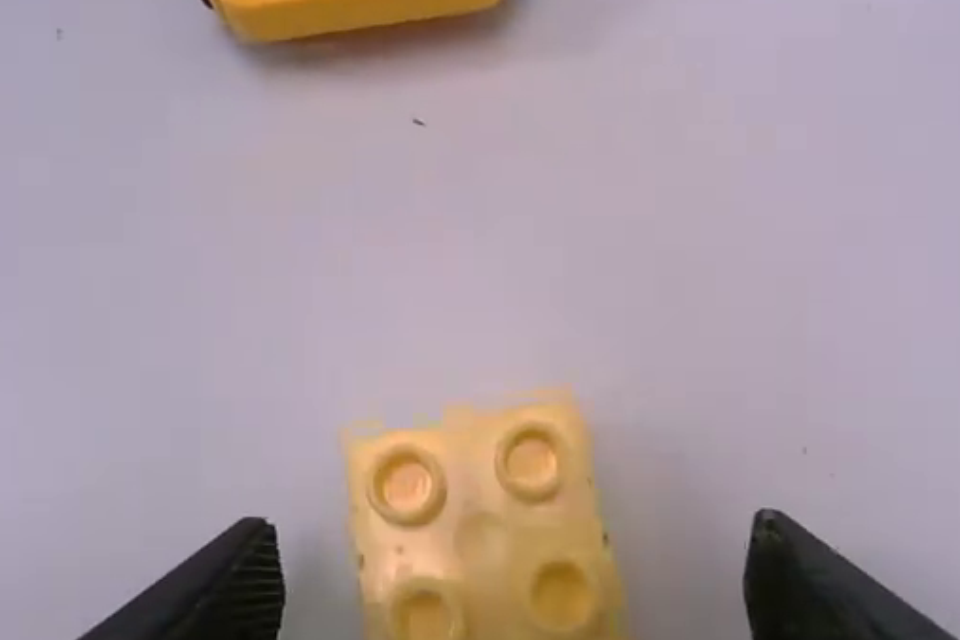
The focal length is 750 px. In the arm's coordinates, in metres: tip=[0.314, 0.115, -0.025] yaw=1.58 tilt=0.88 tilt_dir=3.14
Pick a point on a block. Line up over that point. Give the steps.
Block: pixel (493, 599)
Where the gripper would land: (511, 557)
Gap right in the image ≈ -0.003 m
Gap up in the image ≈ -0.005 m
Image right, in the arm's axes = (cos(yaw), sin(yaw)) = (cos(1.58), sin(1.58)) = (-0.009, 1.000)
Image up, in the arm's axes = (-sin(yaw), cos(yaw)) = (-1.000, -0.009)
Move = gap right * image right + gap up * image up = -0.003 * (-0.009, 1.000) + (-0.005) * (-1.000, -0.009) = (0.005, -0.003) m
New position = tip + move = (0.314, 0.115) + (0.005, -0.003) = (0.319, 0.112) m
Length of the move = sqrt(0.005^2 + (-0.003)^2) = 0.006 m
Lined up before the move (within 0.02 m)? 0.006 < 0.02, so yes
